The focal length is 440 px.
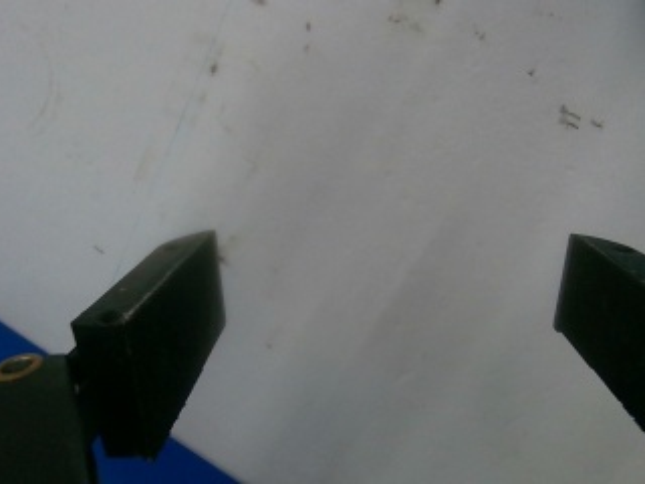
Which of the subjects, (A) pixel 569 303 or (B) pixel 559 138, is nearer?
(A) pixel 569 303

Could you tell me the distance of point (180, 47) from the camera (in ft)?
0.597

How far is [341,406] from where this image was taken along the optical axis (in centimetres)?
18.2

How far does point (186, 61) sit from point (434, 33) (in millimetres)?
100

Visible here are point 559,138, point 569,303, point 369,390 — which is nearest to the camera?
point 569,303

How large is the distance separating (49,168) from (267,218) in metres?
0.105

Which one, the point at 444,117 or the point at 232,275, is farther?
the point at 232,275

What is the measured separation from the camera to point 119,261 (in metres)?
0.199

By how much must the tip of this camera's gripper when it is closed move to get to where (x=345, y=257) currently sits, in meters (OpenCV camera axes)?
(-0.007, -0.002, 0.062)

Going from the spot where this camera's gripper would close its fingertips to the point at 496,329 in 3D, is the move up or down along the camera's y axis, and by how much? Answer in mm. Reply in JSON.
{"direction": "down", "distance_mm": 26}

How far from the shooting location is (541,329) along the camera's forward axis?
0.526 feet

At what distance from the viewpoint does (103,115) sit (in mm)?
193

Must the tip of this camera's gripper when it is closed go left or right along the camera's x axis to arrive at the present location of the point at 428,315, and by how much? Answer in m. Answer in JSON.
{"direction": "right", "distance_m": 0.026}

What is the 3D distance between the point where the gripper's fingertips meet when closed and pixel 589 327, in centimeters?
4.8

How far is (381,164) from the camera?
16.8cm

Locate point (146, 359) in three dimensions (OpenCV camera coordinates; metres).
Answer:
(-0.030, 0.020, 0.075)

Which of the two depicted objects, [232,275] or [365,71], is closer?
[365,71]

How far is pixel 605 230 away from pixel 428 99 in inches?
3.16

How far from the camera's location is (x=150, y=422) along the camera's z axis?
7.6 cm

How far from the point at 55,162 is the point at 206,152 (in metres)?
0.073

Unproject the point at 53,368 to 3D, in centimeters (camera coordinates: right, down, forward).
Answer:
(-4.0, 1.9, 6.8)

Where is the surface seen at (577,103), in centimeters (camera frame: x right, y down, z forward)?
(9.1, -4.9, 15.0)

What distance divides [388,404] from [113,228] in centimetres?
14.0

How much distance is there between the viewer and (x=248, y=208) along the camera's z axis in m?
0.182

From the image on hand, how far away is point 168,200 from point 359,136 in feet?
0.282

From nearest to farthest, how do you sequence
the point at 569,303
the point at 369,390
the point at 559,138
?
the point at 569,303 → the point at 559,138 → the point at 369,390

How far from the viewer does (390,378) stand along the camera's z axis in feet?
0.577
